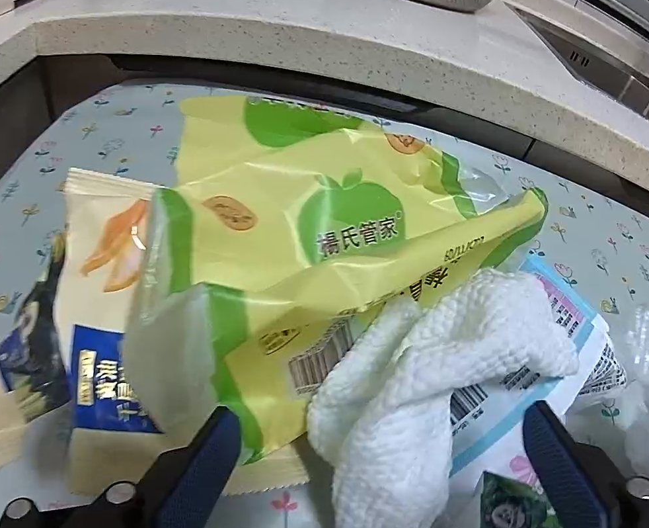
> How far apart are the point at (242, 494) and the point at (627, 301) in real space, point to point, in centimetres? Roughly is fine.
approximately 29 centimetres
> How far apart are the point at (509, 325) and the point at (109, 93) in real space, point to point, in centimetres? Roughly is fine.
approximately 38 centimetres
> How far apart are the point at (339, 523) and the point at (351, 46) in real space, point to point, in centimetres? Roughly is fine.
approximately 31 centimetres
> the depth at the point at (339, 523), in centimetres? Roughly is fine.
approximately 12 centimetres
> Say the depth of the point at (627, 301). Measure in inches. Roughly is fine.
approximately 10 inches
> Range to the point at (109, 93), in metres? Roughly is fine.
approximately 0.33 metres
